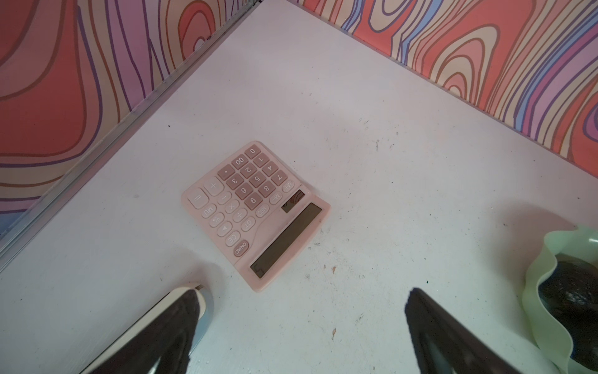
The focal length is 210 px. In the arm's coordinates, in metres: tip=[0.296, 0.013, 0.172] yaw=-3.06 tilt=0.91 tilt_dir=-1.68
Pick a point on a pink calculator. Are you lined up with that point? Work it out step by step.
Pink calculator: at (258, 212)
Spot straight below the gripper: (266, 292)
Offset right in the picture ≈ -0.016 m
Offset up in the picture ≈ 0.081 m
Picture right, in the arm's axes = (cos(yaw), sin(yaw)) = (cos(-3.06), sin(-3.06)) = (-0.997, -0.082)
Picture up, in the arm's axes = (-sin(yaw), cos(yaw)) = (0.082, -0.997)
Move = offset right × picture right + offset up × picture up = -0.016 × (-0.997, -0.082) + 0.081 × (0.082, -0.997) = (0.023, -0.079) m
New position = tip + move = (0.296, 0.013) + (0.023, -0.079) = (0.319, -0.066) m
Distance to move = √(0.023² + (-0.079)²) = 0.082 m
Lined up (within 0.02 m)? 0.082 ≥ 0.02, so no
